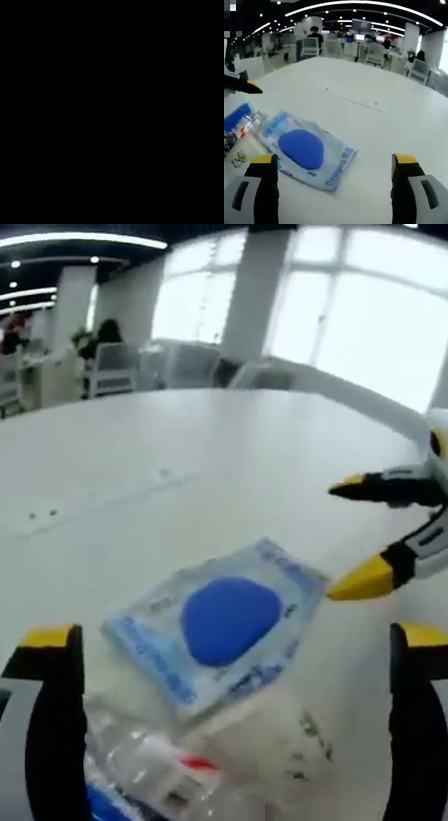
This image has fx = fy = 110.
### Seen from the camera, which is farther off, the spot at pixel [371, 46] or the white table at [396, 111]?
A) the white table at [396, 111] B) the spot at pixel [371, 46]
B

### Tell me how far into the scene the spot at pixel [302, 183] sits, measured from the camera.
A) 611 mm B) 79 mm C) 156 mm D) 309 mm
C

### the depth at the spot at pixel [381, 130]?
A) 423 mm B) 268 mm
B

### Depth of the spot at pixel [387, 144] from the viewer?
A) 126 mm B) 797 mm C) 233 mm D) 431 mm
C

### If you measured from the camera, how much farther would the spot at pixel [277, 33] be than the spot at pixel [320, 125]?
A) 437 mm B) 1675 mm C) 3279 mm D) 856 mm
C

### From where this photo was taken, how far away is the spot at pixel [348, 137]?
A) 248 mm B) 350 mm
A

